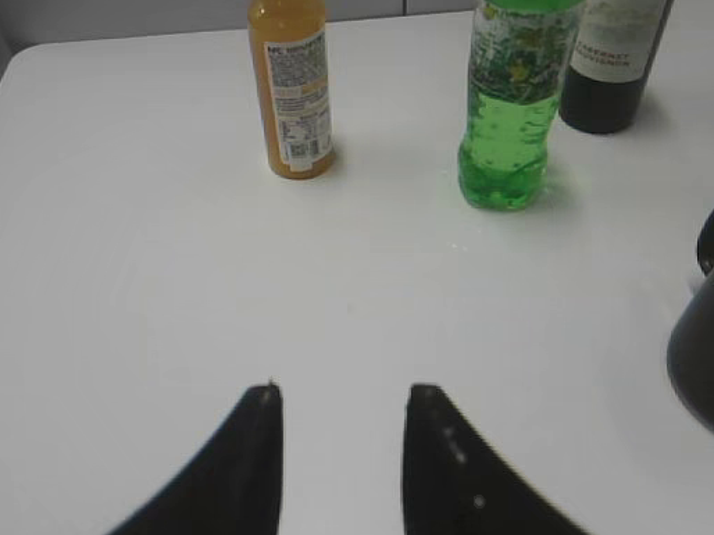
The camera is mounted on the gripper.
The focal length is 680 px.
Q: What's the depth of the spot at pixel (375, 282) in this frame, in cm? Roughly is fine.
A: about 45 cm
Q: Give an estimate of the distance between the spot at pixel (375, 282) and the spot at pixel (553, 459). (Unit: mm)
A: about 154 mm
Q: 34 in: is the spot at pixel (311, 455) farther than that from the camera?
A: no
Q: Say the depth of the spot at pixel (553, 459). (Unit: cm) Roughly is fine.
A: about 37 cm
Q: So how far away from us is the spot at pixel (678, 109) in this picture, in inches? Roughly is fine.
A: about 23 in
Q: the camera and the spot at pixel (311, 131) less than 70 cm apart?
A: yes
